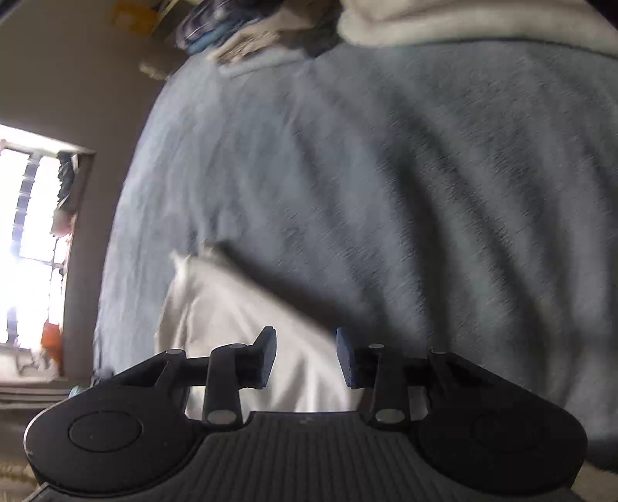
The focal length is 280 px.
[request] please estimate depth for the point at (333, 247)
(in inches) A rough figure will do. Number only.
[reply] 8
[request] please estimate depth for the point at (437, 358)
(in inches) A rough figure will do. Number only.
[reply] 3
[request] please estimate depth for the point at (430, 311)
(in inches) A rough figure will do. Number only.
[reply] 6
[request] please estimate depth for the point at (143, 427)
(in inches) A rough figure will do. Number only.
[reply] 2
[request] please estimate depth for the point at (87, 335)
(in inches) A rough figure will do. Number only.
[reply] 53
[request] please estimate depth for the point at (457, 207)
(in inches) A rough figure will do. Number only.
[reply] 6
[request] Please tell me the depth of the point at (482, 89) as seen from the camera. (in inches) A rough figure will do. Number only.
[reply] 6
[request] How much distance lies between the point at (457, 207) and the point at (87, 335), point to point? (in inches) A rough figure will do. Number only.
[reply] 76
